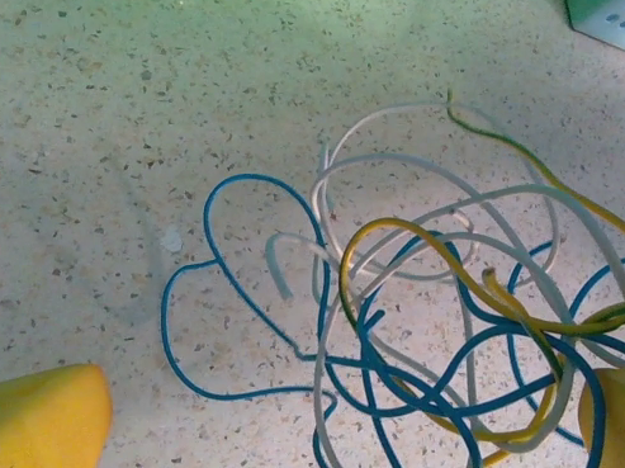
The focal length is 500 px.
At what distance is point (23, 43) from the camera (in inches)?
7.41

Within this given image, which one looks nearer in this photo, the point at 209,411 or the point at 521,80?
the point at 209,411

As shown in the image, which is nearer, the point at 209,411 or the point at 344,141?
the point at 209,411

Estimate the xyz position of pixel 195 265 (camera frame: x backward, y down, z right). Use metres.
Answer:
(-0.191, 0.012, -0.044)

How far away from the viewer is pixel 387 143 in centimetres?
24.5

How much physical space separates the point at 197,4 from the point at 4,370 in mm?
166

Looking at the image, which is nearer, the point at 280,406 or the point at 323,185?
the point at 280,406

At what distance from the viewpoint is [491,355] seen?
0.234m

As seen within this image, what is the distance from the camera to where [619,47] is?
35.5cm

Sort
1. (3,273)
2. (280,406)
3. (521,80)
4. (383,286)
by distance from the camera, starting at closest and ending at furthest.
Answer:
(3,273), (280,406), (383,286), (521,80)

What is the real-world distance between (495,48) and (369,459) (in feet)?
0.812

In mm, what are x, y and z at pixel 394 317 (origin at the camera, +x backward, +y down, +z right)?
(-219, 37, 37)

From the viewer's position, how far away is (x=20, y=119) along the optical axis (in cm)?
18.1

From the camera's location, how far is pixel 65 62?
0.192 metres

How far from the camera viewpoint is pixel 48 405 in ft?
0.263

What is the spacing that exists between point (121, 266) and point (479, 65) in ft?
0.758

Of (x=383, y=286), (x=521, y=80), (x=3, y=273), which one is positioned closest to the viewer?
(x=3, y=273)

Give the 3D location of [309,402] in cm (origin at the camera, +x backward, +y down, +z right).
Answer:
(-19.4, 6.5, -0.1)

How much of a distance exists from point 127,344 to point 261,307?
1.97 inches

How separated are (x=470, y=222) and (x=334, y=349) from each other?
0.319 feet

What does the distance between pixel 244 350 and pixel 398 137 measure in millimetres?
130

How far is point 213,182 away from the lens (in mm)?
203

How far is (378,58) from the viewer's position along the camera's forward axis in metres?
0.258
